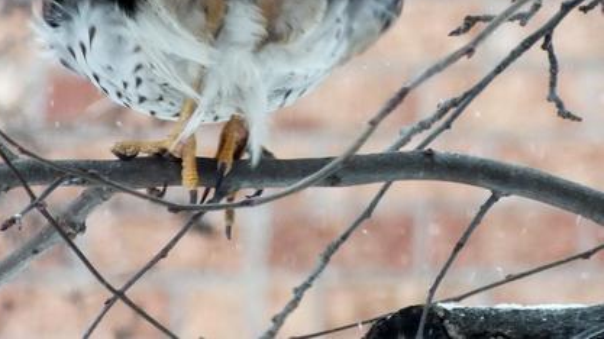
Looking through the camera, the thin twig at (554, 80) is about 1089mm away.
